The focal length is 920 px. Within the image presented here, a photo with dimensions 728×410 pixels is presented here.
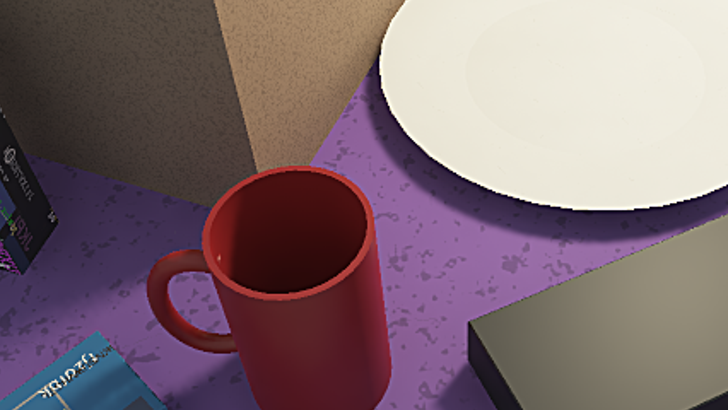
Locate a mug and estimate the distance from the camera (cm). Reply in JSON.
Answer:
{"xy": [296, 337], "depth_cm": 38.8}

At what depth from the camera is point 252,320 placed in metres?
0.39

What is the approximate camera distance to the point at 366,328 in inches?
16.16

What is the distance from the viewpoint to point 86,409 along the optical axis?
43.9 centimetres

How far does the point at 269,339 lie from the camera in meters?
0.39

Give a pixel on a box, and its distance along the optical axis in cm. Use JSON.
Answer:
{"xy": [658, 349], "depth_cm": 42.7}

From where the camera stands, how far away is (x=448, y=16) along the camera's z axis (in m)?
0.64

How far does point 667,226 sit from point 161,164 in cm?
29.4

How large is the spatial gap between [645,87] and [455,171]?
0.15 m

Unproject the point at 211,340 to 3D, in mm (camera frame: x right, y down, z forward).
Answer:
(-75, 67, 457)

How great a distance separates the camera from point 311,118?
560 millimetres

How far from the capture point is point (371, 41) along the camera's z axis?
0.62m

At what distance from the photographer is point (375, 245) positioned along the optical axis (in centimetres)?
39.2

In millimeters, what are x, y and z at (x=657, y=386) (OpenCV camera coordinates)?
(132, 82, 415)
